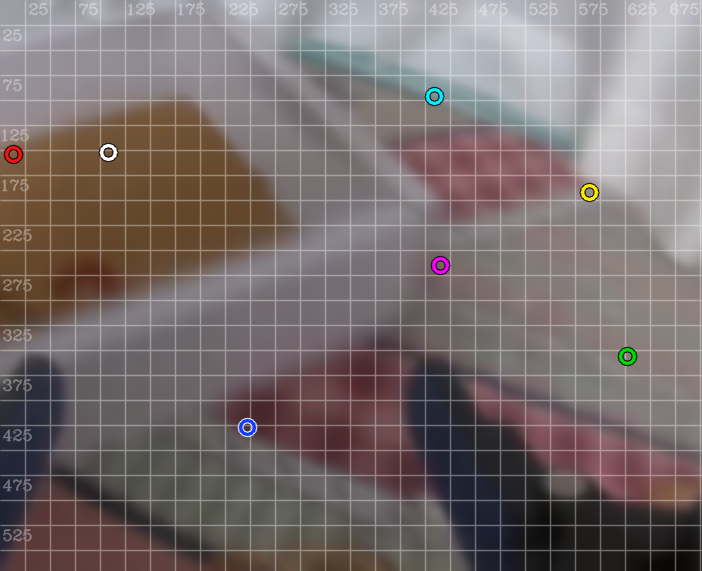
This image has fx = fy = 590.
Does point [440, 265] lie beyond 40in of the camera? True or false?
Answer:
false
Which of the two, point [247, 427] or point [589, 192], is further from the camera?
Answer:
point [589, 192]
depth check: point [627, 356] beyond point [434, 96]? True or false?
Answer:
false
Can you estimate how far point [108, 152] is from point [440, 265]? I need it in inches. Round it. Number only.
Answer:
11
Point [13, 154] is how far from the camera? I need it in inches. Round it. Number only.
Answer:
17
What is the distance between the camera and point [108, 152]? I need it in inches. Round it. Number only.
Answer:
18
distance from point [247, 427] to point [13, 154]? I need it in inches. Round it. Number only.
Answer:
13
